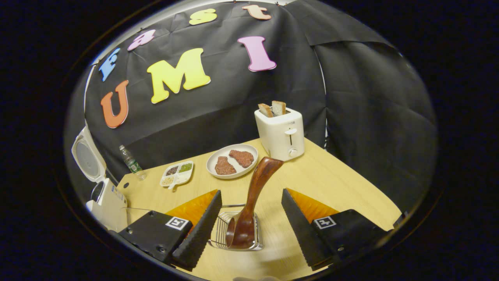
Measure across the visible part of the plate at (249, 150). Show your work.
True span ≈ 20.0 cm
Opposite edges: (208, 170), (258, 152)
Apparent span = √((258 − 208)² + (170 − 152)²) = 53 px
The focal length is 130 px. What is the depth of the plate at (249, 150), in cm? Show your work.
Distance = focal length × true span / apparent span = 130 × 20.0 / 53 = 49.1 cm
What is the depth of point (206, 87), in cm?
57.1
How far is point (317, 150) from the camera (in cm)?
41.9
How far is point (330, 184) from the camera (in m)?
0.27
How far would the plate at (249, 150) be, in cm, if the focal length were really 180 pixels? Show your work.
Distance = focal length × true span / apparent span = 180 × 20.0 / 53 = 67.9 cm
